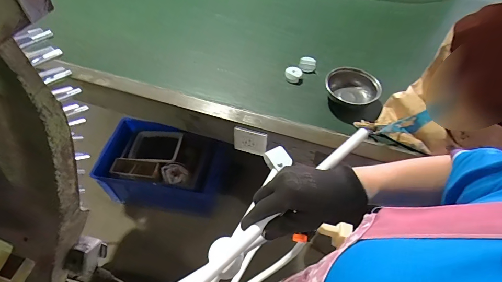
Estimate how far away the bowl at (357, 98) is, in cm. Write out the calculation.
Edge pixels: (325, 88), (382, 88)
Physical span ≈ 15.4 cm
Apparent span = 382 − 325 = 57 px
Focal length ≈ 290 px
Depth = focal length × physical span ÷ apparent span = 290 × 15.4 ÷ 57 = 78.4 cm
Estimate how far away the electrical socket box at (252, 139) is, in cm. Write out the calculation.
Edge pixels: (233, 136), (266, 145)
Physical span ≈ 9.0 cm
Apparent span = √((266 − 233)² + (145 − 136)²) = 34 px
Depth = focal length × physical span ÷ apparent span = 290 × 9.0 ÷ 34 = 76.8 cm
